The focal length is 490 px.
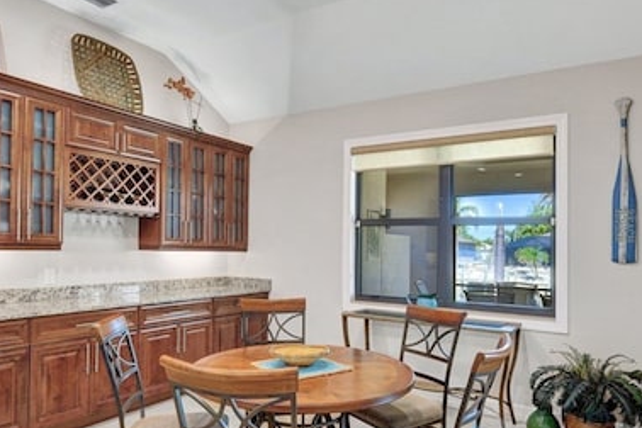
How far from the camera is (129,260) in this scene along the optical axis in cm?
448

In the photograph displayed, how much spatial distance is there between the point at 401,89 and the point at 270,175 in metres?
1.68

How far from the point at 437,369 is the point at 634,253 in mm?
1768

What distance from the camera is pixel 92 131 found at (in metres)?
3.90

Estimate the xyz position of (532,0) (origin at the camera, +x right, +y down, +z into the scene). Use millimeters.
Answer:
(1462, -1470, 3544)

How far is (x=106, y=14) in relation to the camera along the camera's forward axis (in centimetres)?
415

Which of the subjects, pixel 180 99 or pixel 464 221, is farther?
pixel 180 99

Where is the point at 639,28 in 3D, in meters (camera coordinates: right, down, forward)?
(2.16, -1.26, 3.48)

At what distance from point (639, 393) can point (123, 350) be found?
11.8 feet

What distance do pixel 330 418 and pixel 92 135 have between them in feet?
9.51

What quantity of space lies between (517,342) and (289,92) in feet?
10.2

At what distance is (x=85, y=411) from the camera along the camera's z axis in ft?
11.1

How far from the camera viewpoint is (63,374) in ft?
10.7

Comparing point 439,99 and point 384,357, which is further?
point 439,99

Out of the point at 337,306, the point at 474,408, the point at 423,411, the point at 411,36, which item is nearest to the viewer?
the point at 474,408

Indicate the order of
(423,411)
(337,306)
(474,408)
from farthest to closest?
(337,306), (423,411), (474,408)

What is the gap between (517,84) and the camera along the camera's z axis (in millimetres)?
4034

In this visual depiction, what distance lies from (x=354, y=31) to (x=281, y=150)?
156cm

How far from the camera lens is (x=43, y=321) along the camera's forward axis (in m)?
3.15

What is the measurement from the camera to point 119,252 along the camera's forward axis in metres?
4.40

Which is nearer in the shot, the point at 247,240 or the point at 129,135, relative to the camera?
the point at 129,135

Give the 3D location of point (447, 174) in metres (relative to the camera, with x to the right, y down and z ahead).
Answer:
(1.12, -0.35, 4.43)

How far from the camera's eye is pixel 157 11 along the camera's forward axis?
410cm
